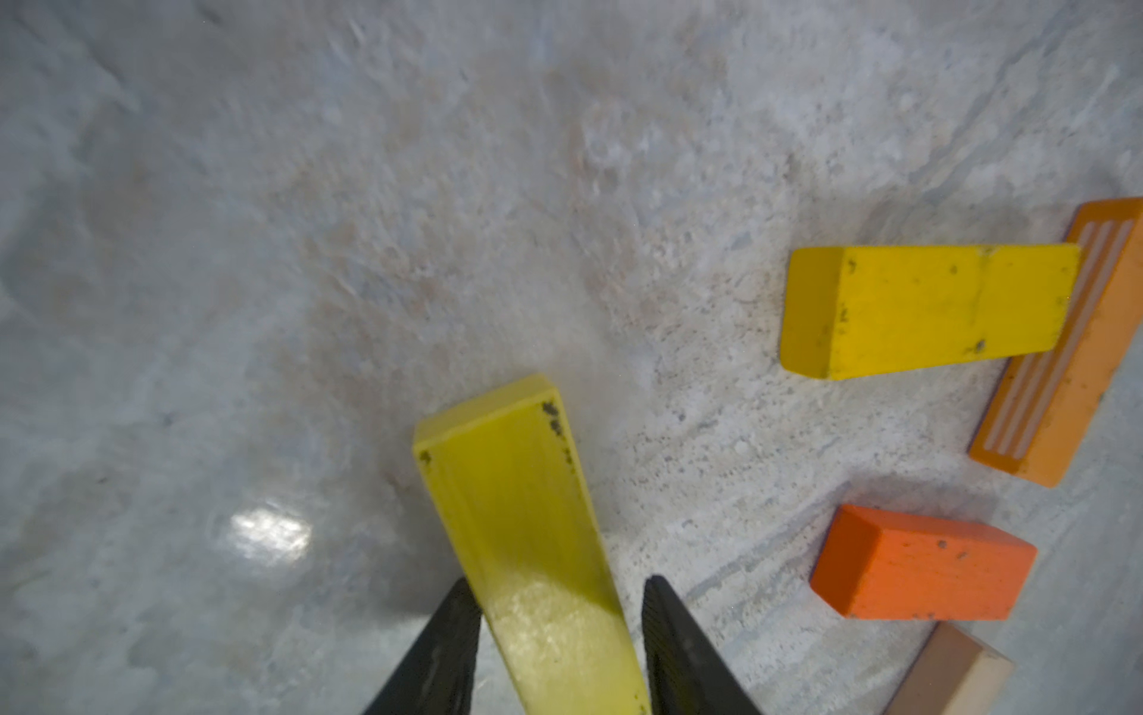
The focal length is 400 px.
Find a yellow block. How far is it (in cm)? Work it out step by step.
Position in the image: (494, 450)
Endpoints: (470, 584), (599, 541)
Apparent size = √((599 - 470)² + (584 - 541)²) = 136 px
Physical size ≈ 2.6 cm
Depth = focal length × physical size / apparent size = 400 × 2.6 / 136 = 7.6 cm
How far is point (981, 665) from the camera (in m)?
0.15
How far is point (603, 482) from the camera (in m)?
0.10
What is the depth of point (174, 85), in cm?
6.2
